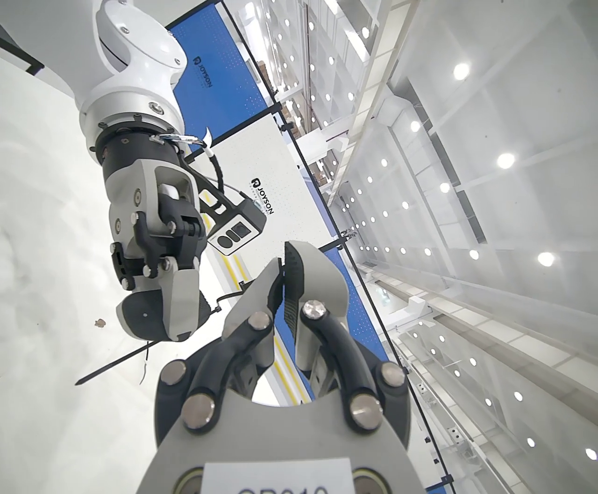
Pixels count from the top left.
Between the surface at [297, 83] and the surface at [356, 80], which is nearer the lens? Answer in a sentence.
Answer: Of the surface at [356, 80] and the surface at [297, 83], the lower depth value goes to the surface at [356, 80].
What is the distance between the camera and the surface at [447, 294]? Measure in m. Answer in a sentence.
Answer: The camera sees the surface at [447, 294] at a depth of 5.32 m.
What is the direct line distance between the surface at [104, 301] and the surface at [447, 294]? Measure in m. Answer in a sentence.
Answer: The distance from the surface at [104, 301] to the surface at [447, 294] is 6.48 m.
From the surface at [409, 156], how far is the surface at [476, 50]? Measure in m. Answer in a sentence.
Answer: The real-world distance between the surface at [409, 156] and the surface at [476, 50] is approximately 2.08 m.
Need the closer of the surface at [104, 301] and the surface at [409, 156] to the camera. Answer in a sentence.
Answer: Checking the surface at [104, 301] against the surface at [409, 156], the one with less depth is the surface at [104, 301].
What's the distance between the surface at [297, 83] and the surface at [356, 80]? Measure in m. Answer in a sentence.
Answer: The actual distance between the surface at [297, 83] and the surface at [356, 80] is close to 2.45 m.
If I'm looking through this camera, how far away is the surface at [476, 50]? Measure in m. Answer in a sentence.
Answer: The camera is separated from the surface at [476, 50] by 2.81 m.
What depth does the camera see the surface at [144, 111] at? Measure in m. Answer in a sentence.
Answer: The camera is separated from the surface at [144, 111] by 0.19 m.
